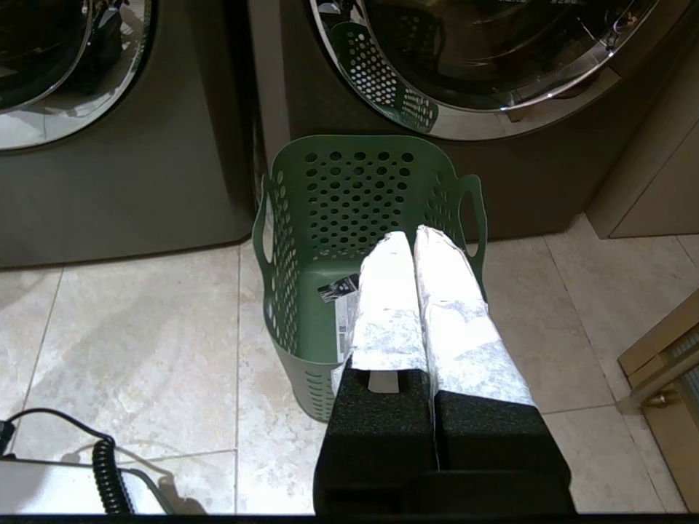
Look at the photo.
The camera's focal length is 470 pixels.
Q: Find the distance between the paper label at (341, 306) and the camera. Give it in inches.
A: 36.1
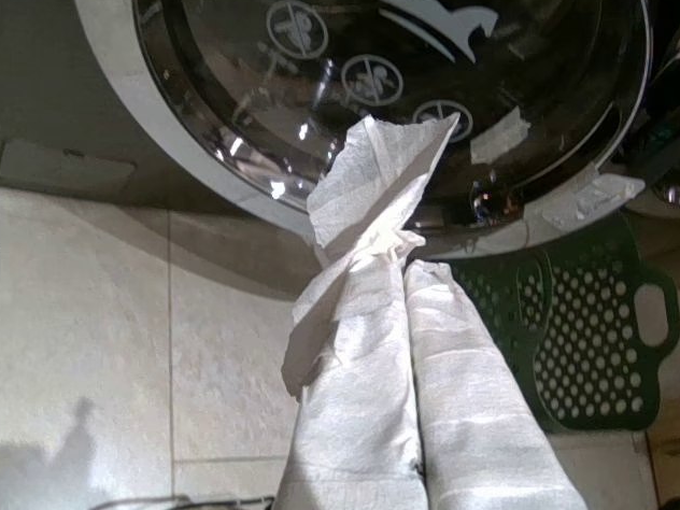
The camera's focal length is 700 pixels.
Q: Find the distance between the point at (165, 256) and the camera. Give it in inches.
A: 44.0
